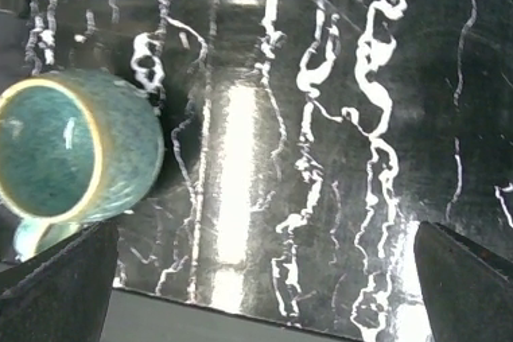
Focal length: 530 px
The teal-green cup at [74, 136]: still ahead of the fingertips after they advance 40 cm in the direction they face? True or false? false
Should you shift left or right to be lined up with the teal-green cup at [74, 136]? Left, as far as I can tell.
